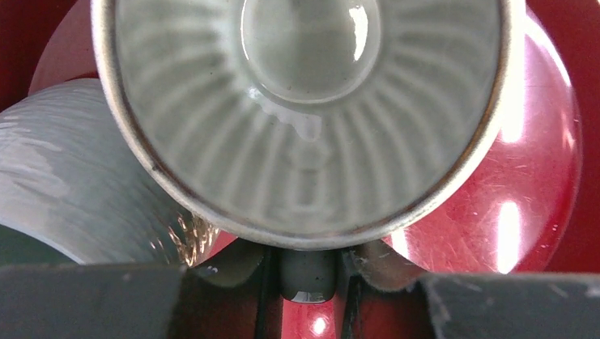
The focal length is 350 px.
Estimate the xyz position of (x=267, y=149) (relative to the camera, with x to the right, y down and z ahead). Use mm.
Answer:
(-10, -6, 108)

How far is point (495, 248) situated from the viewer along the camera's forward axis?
0.612 feet

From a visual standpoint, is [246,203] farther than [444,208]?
No

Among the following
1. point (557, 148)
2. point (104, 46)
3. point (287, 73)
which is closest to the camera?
point (104, 46)

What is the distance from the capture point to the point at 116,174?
0.107 metres

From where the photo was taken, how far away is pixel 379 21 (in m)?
0.114

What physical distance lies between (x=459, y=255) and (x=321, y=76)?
5.15 inches

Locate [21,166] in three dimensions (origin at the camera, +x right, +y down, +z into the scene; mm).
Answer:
(-74, -1, 94)

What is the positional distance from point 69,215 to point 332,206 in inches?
2.64

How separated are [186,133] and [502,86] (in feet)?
0.254

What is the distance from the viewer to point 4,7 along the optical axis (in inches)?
4.65

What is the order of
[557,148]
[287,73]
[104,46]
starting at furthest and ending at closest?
[557,148], [287,73], [104,46]

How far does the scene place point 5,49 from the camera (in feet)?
0.428

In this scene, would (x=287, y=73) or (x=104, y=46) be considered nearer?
(x=104, y=46)

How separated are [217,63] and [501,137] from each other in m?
0.129

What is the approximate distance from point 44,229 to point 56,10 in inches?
3.77

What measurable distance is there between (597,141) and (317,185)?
0.136 metres

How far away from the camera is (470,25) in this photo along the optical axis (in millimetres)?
82

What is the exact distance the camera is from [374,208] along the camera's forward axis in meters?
0.088

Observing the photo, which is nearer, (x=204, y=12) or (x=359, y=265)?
(x=359, y=265)

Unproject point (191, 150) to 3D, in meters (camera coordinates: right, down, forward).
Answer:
(-0.028, -0.005, 0.092)

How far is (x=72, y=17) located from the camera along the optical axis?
139 mm

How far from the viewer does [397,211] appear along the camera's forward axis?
0.277 ft
